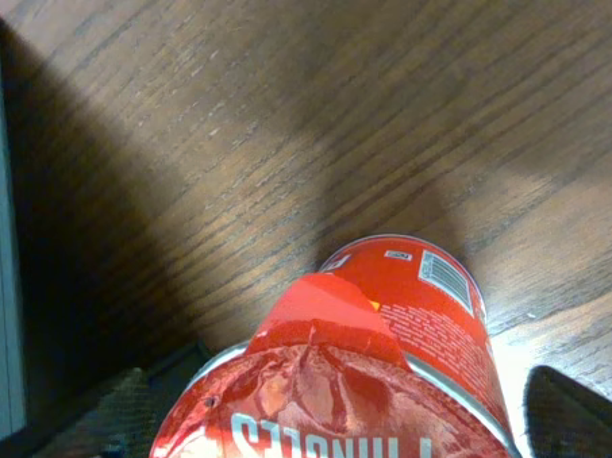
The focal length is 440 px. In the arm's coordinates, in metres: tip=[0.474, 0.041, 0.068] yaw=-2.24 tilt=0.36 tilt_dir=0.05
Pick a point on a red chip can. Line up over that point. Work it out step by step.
Red chip can: pixel (351, 400)
Spot straight below the gripper: (330, 401)
Gap right in the image ~ 0.009 m
Gap up in the image ~ 0.014 m
Image right, in the arm's axes = (cos(yaw), sin(yaw)) = (cos(-2.24), sin(-2.24)) = (-0.620, -0.784)
Image up, in the arm's axes = (-sin(yaw), cos(yaw)) = (0.784, -0.620)
Move = gap right * image right + gap up * image up = 0.009 * (-0.620, -0.784) + 0.014 * (0.784, -0.620) = (0.005, -0.016) m
Target = tip + move = (0.474, 0.041) + (0.005, -0.016) = (0.479, 0.025) m
Distance to move = sqrt(0.005**2 + (-0.016)**2) = 0.017 m
Lined up already (within 0.02 m)? 0.017 < 0.02, so yes
